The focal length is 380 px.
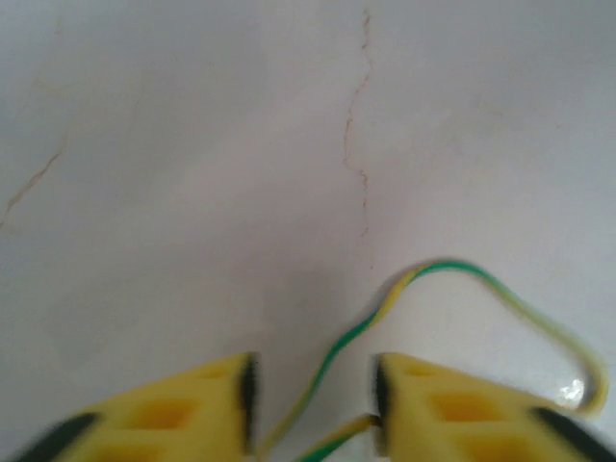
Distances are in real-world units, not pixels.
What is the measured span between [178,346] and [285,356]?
3.4 centimetres

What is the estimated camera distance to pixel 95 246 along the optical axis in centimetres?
12.5

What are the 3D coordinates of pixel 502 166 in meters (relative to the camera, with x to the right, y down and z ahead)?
(0.069, -0.023, 0.133)

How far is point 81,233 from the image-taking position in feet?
0.41

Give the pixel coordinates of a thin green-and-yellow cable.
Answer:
(418, 270)

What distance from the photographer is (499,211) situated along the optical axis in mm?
130

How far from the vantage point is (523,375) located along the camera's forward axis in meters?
0.12

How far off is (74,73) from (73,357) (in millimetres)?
100

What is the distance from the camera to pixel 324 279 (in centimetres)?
12.4

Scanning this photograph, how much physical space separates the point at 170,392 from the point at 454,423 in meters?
0.05

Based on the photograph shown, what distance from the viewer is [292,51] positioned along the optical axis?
0.457 feet

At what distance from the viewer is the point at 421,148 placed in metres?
0.13

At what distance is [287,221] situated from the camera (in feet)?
0.42

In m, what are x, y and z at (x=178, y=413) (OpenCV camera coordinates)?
(-0.025, 0.036, 0.073)

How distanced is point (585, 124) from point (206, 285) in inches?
5.74
